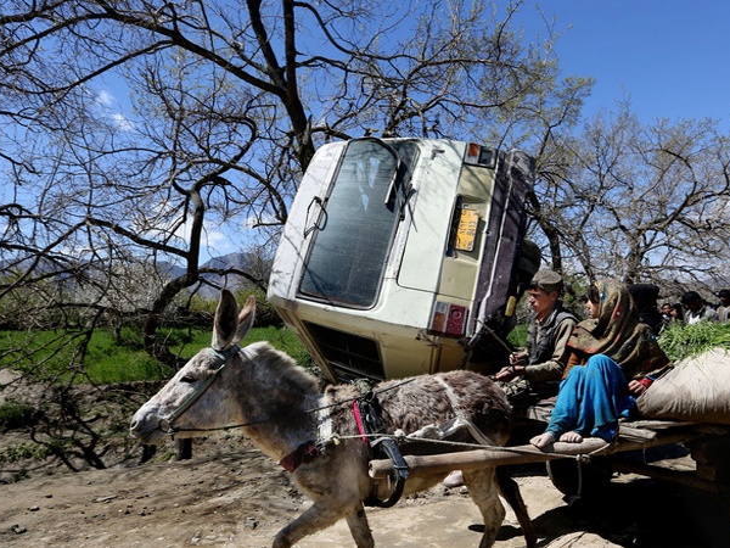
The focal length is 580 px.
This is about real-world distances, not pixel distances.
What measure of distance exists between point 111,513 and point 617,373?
202 inches

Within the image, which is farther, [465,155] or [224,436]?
[224,436]

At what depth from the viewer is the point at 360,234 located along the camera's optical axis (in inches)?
205

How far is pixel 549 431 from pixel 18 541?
4959mm

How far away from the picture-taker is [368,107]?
10.4 m

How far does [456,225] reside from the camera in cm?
508

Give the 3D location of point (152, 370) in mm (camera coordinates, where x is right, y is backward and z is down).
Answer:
(-4443, -12180, 2022)

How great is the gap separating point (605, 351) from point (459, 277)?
50.1 inches

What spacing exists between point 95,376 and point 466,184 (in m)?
10.8

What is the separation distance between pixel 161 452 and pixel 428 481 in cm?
711

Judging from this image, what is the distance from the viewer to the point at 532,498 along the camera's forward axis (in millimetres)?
6121

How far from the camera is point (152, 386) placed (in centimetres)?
1125

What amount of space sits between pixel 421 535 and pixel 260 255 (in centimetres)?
621

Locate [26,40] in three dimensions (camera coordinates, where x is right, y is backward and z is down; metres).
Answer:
(-4.33, -7.42, -2.98)

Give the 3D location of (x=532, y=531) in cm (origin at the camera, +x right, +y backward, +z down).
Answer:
(136, -478, 210)

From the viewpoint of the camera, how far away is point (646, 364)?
438 centimetres

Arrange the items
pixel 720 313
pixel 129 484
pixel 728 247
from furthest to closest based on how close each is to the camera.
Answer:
pixel 728 247, pixel 720 313, pixel 129 484

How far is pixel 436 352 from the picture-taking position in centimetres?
486

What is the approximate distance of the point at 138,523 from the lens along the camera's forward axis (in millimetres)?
5703

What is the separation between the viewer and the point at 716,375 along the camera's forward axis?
398 cm

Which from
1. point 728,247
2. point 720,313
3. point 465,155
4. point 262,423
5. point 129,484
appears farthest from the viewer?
point 728,247

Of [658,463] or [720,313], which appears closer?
[658,463]

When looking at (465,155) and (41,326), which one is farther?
(41,326)
